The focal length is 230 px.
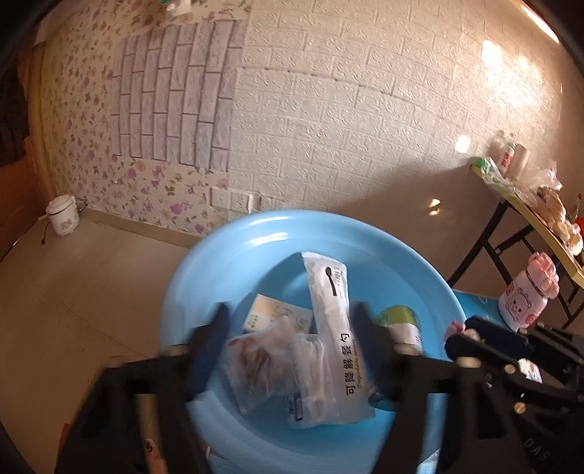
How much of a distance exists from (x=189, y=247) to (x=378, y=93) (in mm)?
1072

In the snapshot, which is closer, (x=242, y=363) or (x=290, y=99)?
(x=242, y=363)

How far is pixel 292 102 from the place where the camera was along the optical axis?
0.611m

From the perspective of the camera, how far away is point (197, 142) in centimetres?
73.4

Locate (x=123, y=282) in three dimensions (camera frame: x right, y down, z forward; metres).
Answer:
(-0.821, 0.170, 0.861)

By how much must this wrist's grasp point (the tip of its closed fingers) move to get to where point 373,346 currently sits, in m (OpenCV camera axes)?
(0.032, 0.004, -0.053)

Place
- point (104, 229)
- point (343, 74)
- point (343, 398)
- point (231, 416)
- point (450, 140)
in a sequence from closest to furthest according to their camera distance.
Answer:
point (231, 416) < point (343, 398) < point (343, 74) < point (450, 140) < point (104, 229)

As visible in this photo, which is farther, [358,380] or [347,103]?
[347,103]

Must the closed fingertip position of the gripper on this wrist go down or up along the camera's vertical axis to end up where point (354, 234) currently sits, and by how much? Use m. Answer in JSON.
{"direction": "up", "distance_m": 0.050}

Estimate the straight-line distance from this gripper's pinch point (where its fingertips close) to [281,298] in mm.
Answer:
124

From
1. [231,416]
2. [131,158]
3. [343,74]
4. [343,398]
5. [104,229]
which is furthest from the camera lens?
[104,229]

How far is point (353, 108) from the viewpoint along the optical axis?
596 mm

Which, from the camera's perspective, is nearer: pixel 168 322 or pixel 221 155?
pixel 168 322

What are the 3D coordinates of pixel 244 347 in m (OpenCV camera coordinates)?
(-0.038, 0.082, 0.167)

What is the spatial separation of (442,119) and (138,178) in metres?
1.287

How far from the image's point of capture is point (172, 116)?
66.6 centimetres

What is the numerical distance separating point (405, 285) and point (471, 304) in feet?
0.791

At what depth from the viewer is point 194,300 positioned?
14.8 centimetres

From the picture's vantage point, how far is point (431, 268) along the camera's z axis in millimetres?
205

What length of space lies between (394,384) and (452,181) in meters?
0.892

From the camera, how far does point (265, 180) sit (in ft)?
2.635

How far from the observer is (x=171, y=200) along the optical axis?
916mm

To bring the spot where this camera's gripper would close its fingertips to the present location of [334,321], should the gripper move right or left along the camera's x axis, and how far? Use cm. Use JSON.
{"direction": "right", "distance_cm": 3.8}

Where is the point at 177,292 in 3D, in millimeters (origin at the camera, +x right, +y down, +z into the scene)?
(-76, 30, 134)

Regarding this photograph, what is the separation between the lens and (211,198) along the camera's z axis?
0.884 meters

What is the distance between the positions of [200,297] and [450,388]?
16.4 cm

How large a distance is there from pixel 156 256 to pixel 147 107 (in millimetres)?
735
